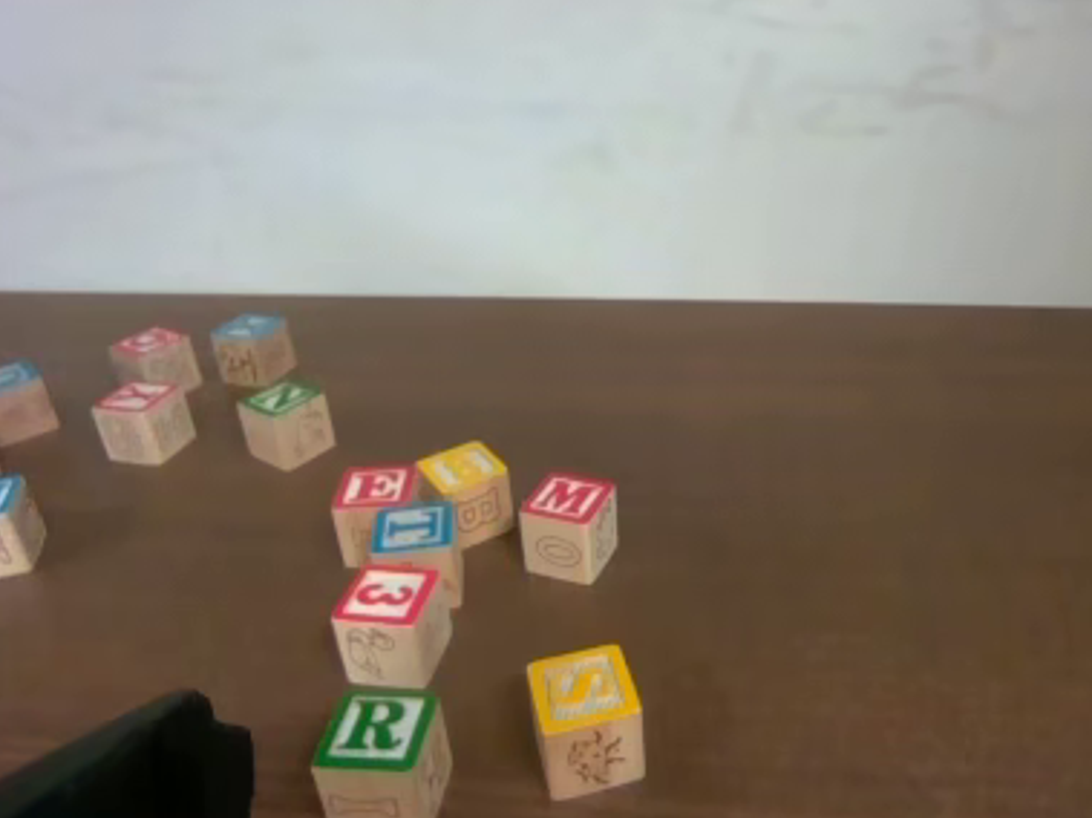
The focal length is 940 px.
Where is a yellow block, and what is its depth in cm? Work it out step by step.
Pixel: (583, 686)
Edges: (533, 701), (628, 677)
Size in pixels = sqrt((628 - 533)**2 + (701 - 677)**2) = 98 px
Physical size ~ 3.0 cm
Distance from the camera = focal length * physical size / size in pixels = 940 * 3.0 / 98 = 28.8 cm
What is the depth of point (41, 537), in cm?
40.3
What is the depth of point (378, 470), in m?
0.40
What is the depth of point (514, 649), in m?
0.35
